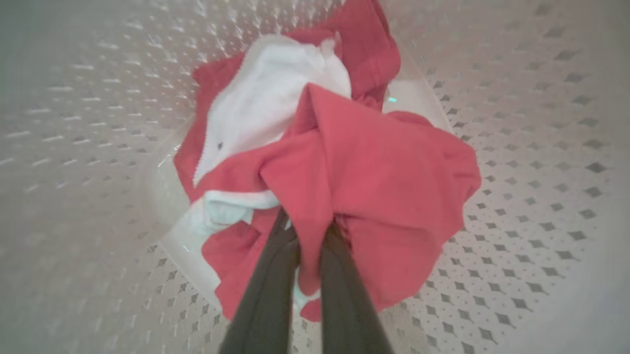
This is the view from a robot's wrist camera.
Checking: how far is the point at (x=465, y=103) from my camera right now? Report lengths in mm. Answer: Estimated at 157 millimetres.
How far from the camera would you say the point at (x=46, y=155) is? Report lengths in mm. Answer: Approximately 90 millimetres.
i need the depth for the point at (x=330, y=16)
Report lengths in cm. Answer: The point at (x=330, y=16) sits about 13.6 centimetres away.
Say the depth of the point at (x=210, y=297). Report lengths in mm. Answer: 196 millimetres.
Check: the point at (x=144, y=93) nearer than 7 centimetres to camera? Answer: No.
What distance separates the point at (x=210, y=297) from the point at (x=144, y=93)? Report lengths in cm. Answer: Just about 16.5 centimetres.
